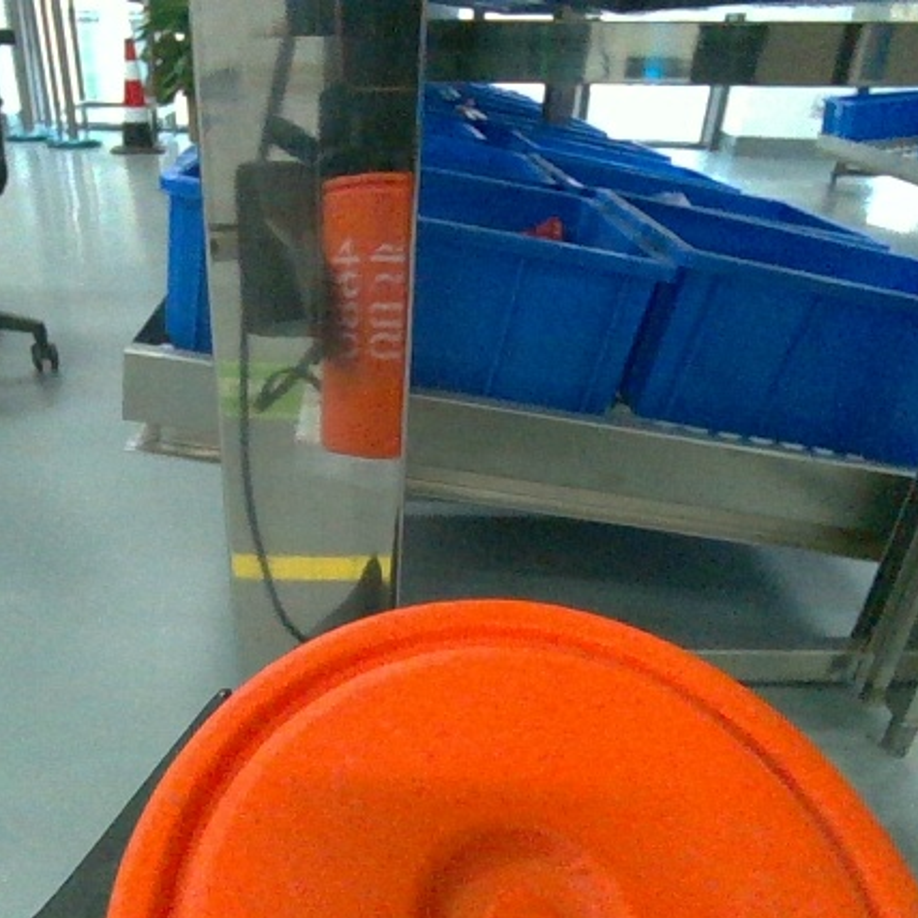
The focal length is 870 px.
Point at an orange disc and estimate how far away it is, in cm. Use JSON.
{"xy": [535, 859], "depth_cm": 7.6}
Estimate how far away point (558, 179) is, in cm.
122.7
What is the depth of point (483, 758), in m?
0.08
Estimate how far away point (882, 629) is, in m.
0.88
